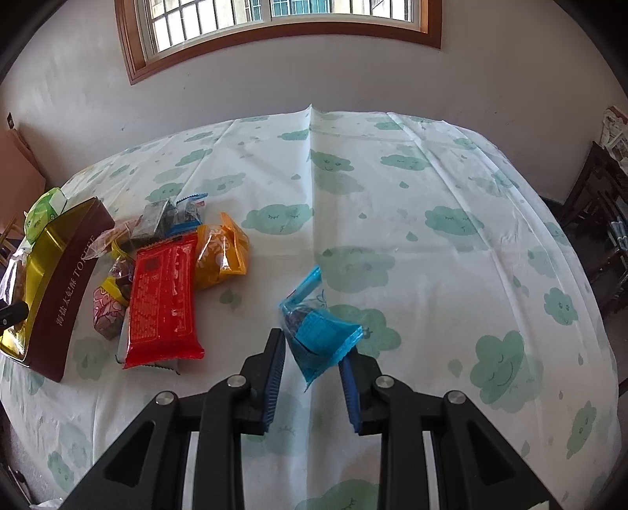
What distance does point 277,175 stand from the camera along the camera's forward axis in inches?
10.73

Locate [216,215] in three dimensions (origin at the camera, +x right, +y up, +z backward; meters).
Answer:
(-0.098, 0.058, -0.236)

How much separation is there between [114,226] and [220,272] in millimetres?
235

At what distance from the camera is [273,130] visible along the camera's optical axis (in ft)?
1.238

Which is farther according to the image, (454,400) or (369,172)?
(369,172)

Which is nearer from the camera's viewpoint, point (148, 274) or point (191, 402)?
point (191, 402)

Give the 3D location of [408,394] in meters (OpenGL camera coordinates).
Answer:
(0.033, -0.041, -0.069)

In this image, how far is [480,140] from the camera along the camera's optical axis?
35.9 centimetres

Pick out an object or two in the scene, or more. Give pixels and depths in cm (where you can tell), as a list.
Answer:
- cloud-print tablecloth [412,219]: 21.6 cm
- wood-framed window [274,23]

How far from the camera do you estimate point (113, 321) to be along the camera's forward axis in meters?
0.145

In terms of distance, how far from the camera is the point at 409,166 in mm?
277

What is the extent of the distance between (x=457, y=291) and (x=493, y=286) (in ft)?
0.137

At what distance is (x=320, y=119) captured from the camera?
38.7 centimetres

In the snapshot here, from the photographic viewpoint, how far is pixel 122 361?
12.8 centimetres

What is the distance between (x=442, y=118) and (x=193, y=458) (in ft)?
4.576

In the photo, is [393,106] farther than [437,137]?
Yes

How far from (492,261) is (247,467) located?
25.4 centimetres

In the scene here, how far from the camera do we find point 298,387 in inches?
5.24
